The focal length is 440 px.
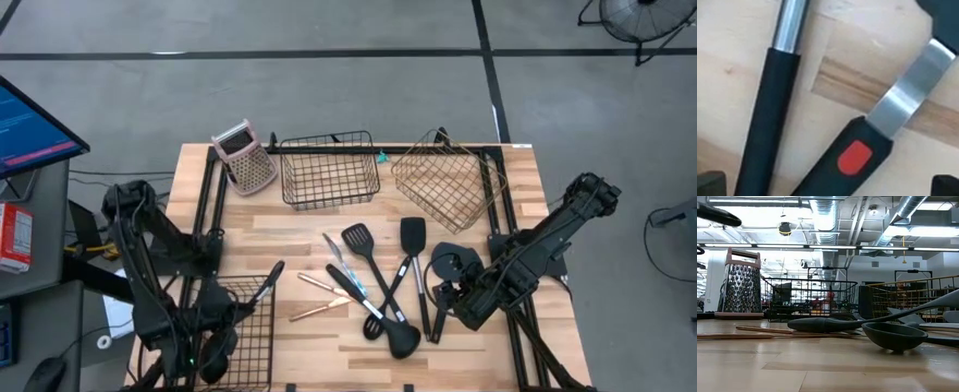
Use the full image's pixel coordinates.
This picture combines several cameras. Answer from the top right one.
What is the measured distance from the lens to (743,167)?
0.839 feet

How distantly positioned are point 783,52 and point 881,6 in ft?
0.20

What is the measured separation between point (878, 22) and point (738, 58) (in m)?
0.09

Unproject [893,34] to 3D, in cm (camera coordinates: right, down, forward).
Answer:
(3.6, -3.5, 24.8)

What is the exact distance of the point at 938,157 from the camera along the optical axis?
0.828 feet

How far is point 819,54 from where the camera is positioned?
10.03 inches

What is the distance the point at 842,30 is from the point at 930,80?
0.06m

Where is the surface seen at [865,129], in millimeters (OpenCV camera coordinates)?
(19, 17, 230)

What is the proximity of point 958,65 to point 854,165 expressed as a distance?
0.08 m

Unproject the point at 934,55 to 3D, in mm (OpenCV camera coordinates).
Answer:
(56, -22, 239)

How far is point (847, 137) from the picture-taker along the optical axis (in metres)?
0.23

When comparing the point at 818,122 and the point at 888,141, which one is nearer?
the point at 888,141

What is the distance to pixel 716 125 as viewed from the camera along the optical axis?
268 mm

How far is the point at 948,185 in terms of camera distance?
0.10m

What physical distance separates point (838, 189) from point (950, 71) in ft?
0.29

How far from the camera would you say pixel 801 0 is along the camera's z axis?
0.24 metres

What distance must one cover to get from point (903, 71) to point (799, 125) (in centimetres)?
6.8

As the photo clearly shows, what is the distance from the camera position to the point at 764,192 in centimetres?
25.9

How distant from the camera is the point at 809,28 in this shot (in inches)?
9.99
